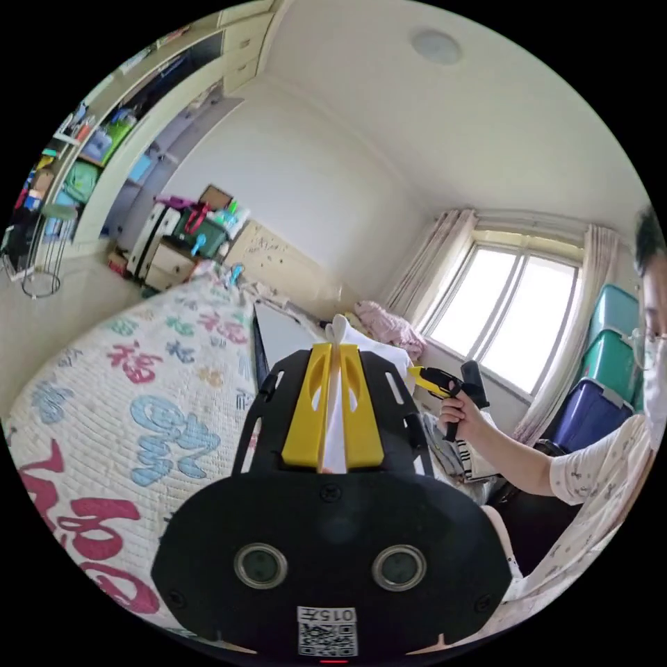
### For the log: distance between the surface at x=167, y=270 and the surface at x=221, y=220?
2.8ft

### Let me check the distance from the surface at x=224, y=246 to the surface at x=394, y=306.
8.7ft

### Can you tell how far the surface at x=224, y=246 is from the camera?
6.6ft

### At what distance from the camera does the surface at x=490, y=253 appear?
8.5ft

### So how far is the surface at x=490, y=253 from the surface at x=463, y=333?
5.2ft

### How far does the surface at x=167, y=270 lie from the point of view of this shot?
4.9ft

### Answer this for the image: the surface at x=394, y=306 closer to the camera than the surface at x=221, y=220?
no

